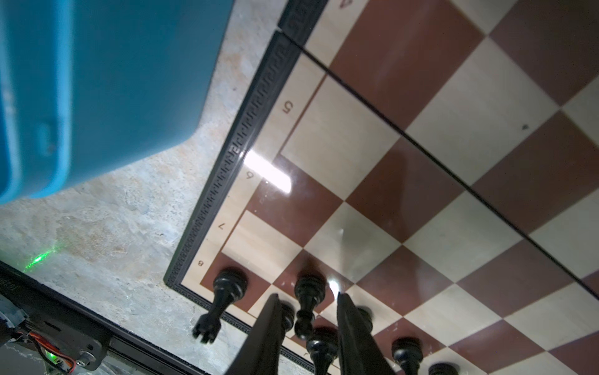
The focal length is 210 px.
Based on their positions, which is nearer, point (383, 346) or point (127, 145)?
point (127, 145)

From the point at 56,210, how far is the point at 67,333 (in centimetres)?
12.3

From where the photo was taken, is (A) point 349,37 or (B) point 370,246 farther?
(B) point 370,246

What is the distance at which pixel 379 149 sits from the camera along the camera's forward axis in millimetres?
76

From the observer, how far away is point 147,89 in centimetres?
6.2

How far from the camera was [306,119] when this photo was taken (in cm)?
7.5

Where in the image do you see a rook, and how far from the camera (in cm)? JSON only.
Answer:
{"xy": [227, 291], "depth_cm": 10.7}

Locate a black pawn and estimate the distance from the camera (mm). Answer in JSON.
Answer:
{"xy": [306, 305], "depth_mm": 100}

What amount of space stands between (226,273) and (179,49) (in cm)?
9.4

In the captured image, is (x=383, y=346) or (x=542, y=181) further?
(x=383, y=346)

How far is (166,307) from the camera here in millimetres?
168

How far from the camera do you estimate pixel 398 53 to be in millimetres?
63

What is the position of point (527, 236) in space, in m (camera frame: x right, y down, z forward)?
(0.084, 0.018, 0.081)

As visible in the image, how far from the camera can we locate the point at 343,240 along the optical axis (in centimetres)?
9.4

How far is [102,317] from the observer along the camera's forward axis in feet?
0.62

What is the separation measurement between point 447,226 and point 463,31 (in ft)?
0.20

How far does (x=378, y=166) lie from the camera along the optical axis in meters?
0.08

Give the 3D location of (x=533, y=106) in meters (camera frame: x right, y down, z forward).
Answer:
(0.068, -0.022, 0.064)

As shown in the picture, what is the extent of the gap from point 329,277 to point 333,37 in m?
0.09
